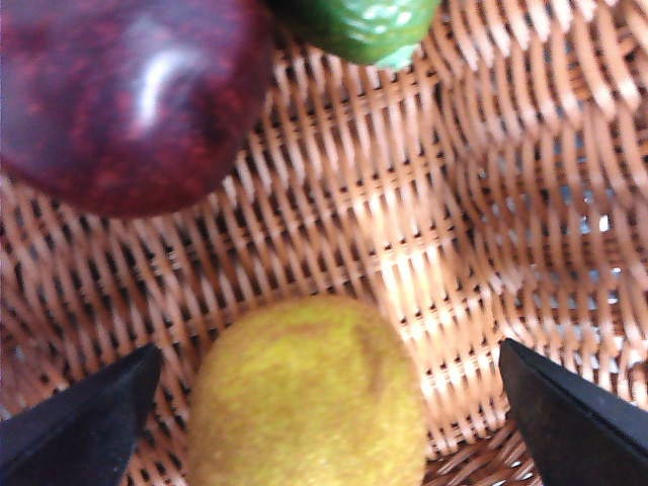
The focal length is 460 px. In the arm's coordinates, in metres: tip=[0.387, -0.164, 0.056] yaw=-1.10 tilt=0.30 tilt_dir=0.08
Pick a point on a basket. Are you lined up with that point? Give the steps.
Basket: at (462, 191)
Spot straight below the gripper: (335, 354)
Gap right in the picture ≈ 0.042 m
Gap up in the picture ≈ 0.044 m
Picture right, in the arm's axes = (cos(yaw), sin(yaw)) = (cos(-1.10), sin(-1.10)) = (0.454, -0.891)
Picture up, in the arm's axes = (-sin(yaw), cos(yaw)) = (0.891, 0.454)
Move = gap right × picture right + gap up × picture up = 0.042 × (0.454, -0.891) + 0.044 × (0.891, 0.454) = (0.058, -0.017) m
Target = tip + move = (0.387, -0.164) + (0.058, -0.017) = (0.445, -0.181) m
Distance to move = √(0.058² + (-0.017)²) = 0.060 m
Lined up (within 0.02 m)? 0.060 ≥ 0.02, so no
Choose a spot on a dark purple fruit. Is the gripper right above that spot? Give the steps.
Dark purple fruit: at (134, 96)
Spot straight below the gripper: (335, 354)
Gap right in the picture ≈ -0.037 m
Gap up in the picture ≈ 0.058 m
Picture right, in the arm's axes = (cos(yaw), sin(yaw)) = (cos(-1.10), sin(-1.10)) = (0.454, -0.891)
Picture up, in the arm's axes = (-sin(yaw), cos(yaw)) = (0.891, 0.454)
Move = gap right × picture right + gap up × picture up = -0.037 × (0.454, -0.891) + 0.058 × (0.891, 0.454) = (0.035, 0.059) m
Target = tip + move = (0.387, -0.164) + (0.035, 0.059) = (0.422, -0.105) m
Distance to move = √(0.035² + 0.059²) = 0.069 m
Lined up (within 0.02 m)? 0.069 ≥ 0.02, so no
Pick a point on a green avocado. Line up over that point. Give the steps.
Green avocado: at (379, 32)
Spot straight below the gripper: (335, 354)
Gap right in the picture ≈ 0.007 m
Gap up in the picture ≈ 0.076 m
Picture right, in the arm's axes = (cos(yaw), sin(yaw)) = (cos(-1.10), sin(-1.10)) = (0.454, -0.891)
Picture up, in the arm's axes = (-sin(yaw), cos(yaw)) = (0.891, 0.454)
Move = gap right × picture right + gap up × picture up = 0.007 × (0.454, -0.891) + 0.076 × (0.891, 0.454) = (0.071, 0.028) m
Target = tip + move = (0.387, -0.164) + (0.071, 0.028) = (0.458, -0.136) m
Distance to move = √(0.071² + 0.028²) = 0.076 m
Lined up before moving (within 0.02 m)? 0.076 ≥ 0.02, so no
